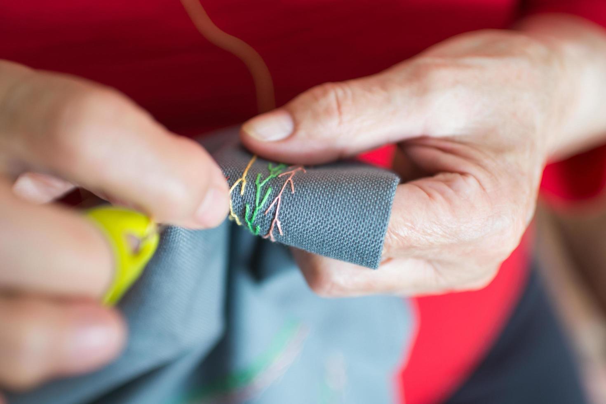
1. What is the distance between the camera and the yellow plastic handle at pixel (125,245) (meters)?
0.198 meters
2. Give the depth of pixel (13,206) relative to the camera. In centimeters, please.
16.9 centimeters
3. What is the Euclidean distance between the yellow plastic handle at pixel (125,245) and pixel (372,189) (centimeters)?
9.8 centimeters
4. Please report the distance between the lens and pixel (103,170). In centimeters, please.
17.5 centimeters
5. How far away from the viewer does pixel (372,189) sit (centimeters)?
24.5 centimeters
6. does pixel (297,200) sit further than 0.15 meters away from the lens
yes
